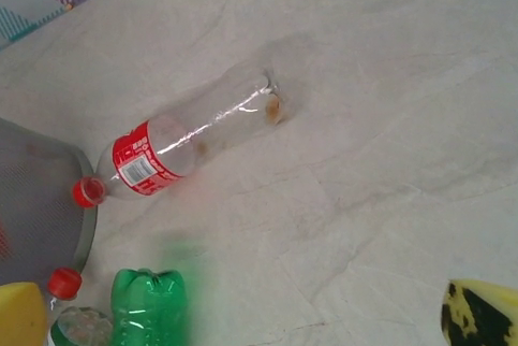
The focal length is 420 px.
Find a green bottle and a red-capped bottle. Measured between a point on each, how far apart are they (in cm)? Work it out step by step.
Green bottle: at (143, 336), depth ≈ 32.0 cm
Red-capped bottle: at (176, 148), depth ≈ 35.1 cm
Gap across the image ≈ 14.4 cm
Depth gap = 35.1 - 32.0 = 3.1 cm
Distance = sqrt(gap across the image^2 + depth gap^2) = sqrt(14.4^2 + 3.1^2) = 14.7 cm
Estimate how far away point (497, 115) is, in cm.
26.8
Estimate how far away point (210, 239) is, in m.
0.370
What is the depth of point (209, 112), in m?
0.362
